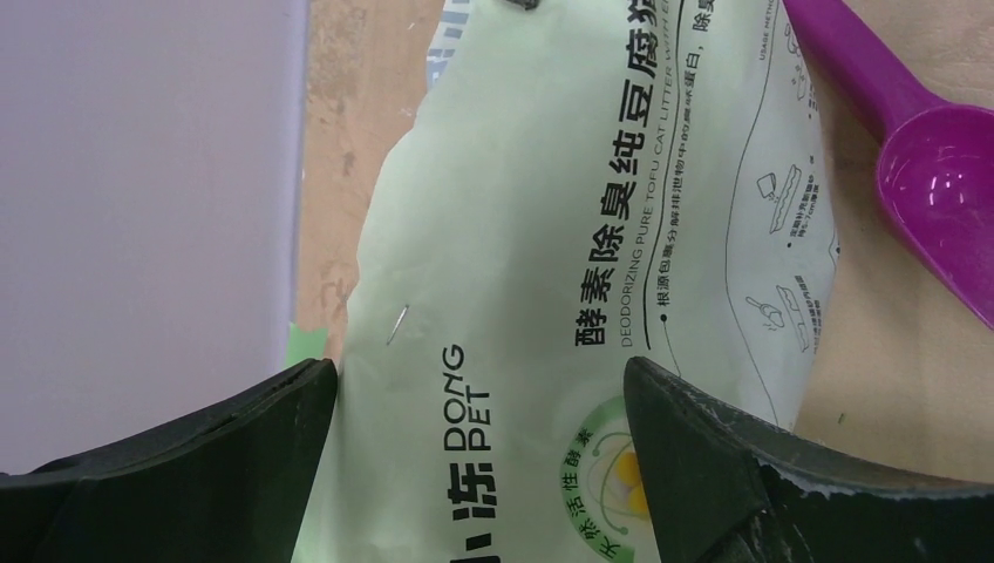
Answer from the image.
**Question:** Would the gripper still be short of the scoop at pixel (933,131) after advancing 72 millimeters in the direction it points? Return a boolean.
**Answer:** true

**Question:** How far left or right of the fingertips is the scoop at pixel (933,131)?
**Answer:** right: 200 millimeters

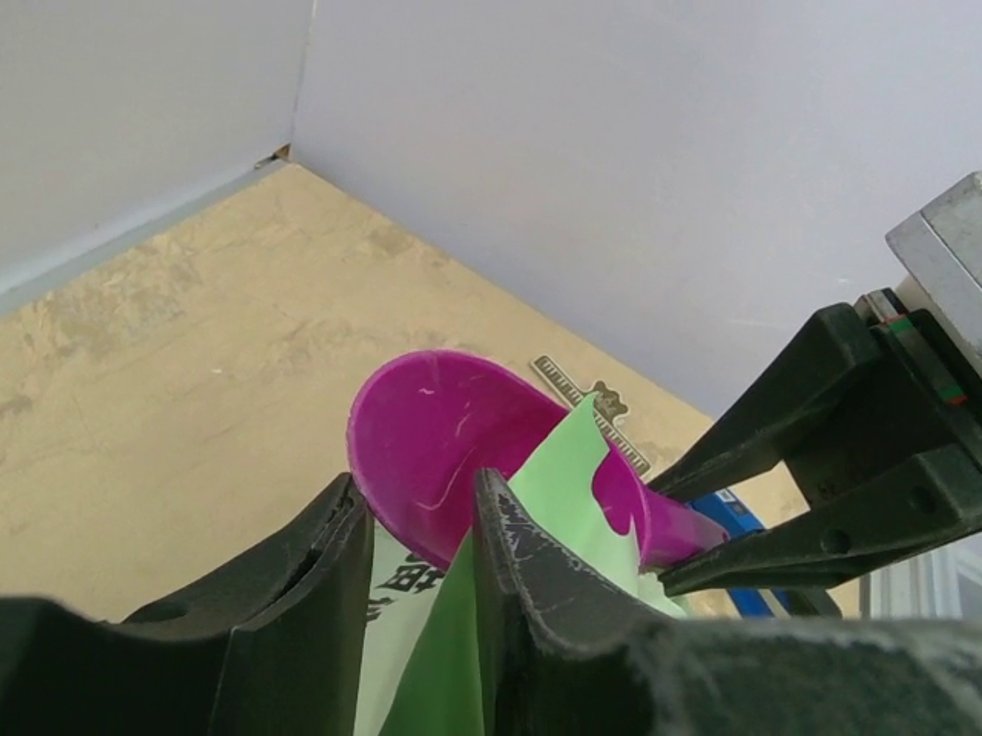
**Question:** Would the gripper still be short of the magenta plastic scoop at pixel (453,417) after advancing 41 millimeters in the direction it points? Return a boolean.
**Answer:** false

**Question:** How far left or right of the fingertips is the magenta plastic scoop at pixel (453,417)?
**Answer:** right: 7 millimeters

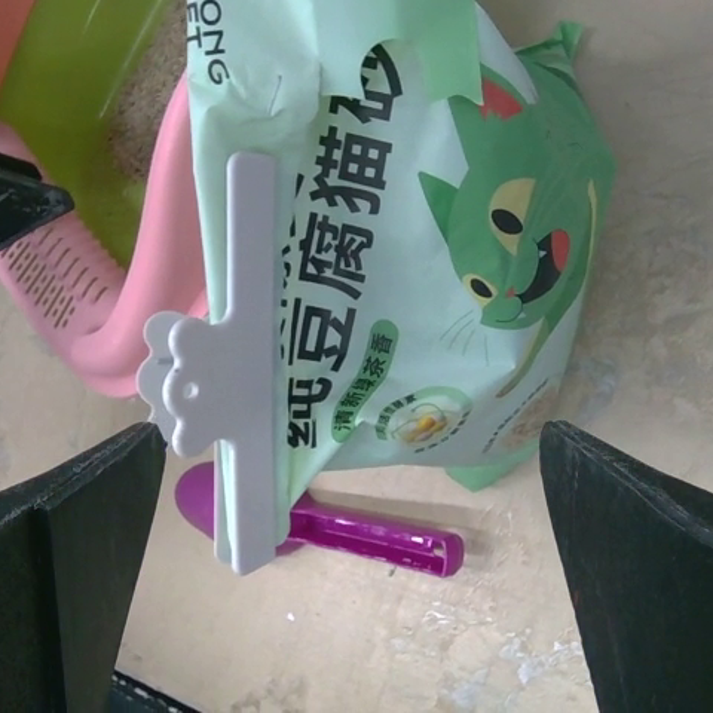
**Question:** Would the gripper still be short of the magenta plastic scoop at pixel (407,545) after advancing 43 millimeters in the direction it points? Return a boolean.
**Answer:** true

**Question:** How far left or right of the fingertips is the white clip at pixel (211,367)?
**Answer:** left: 46 millimeters

